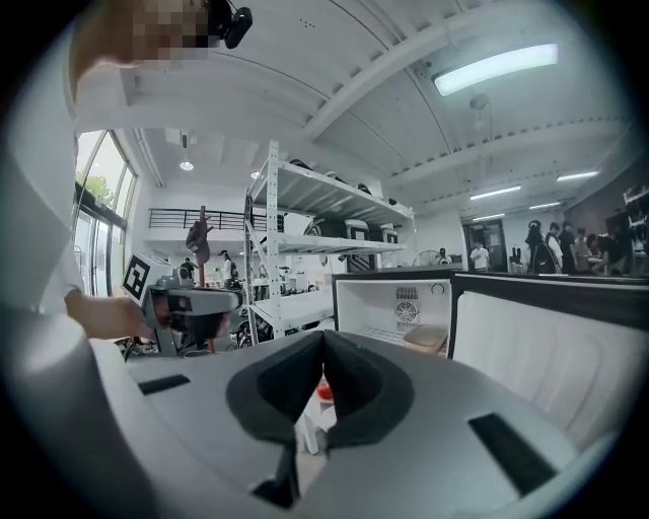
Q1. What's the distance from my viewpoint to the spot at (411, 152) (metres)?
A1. 1.91 m

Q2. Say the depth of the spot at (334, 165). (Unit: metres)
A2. 1.87 m

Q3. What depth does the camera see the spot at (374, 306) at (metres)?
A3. 0.66 m

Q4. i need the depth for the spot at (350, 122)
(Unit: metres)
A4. 1.43 m

